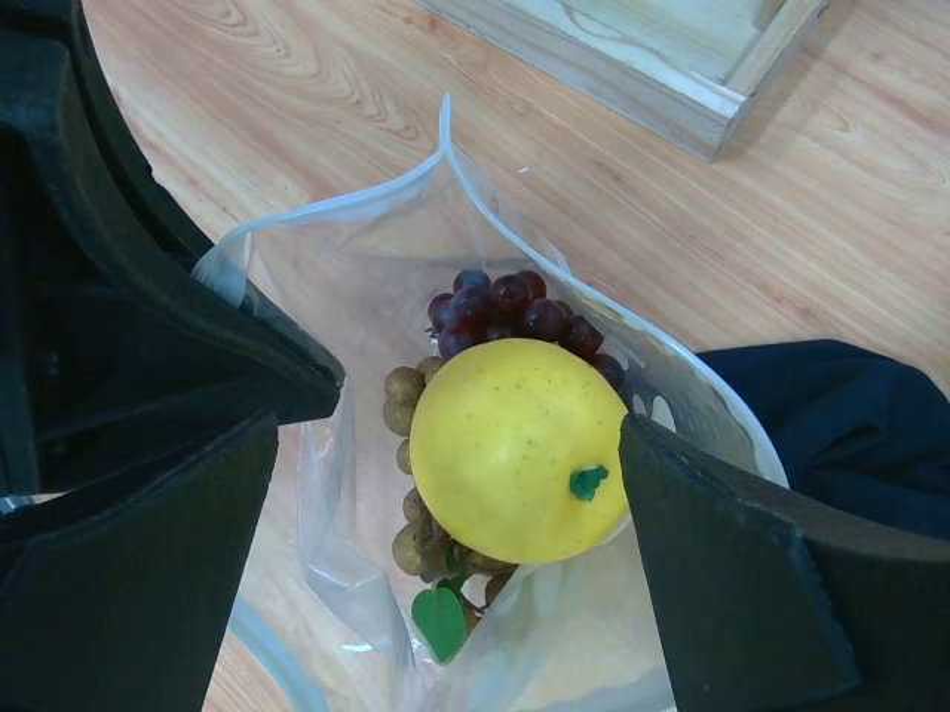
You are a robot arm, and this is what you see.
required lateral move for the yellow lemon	Right
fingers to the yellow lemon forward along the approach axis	1.9 cm
